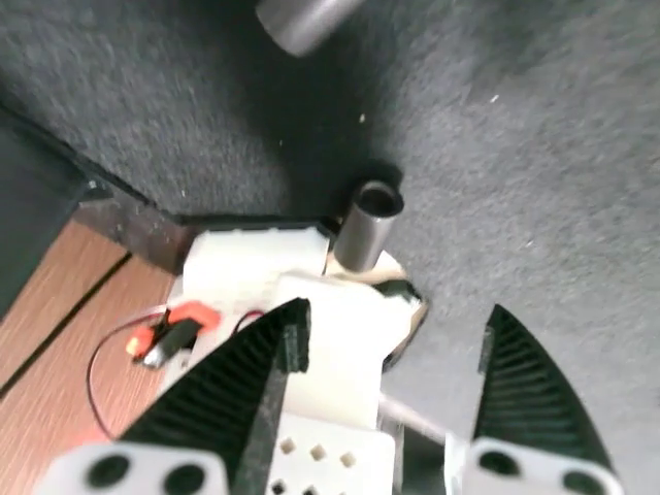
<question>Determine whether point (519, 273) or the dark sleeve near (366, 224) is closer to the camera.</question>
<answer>the dark sleeve near (366, 224)</answer>
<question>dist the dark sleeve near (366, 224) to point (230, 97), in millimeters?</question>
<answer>58 millimeters</answer>
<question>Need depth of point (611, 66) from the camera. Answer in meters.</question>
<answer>0.119 meters</answer>
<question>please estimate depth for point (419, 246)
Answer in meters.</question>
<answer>0.185 meters</answer>
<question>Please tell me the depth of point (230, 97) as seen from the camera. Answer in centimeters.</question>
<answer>14.0 centimeters</answer>
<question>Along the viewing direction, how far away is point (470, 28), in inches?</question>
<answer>4.6 inches</answer>
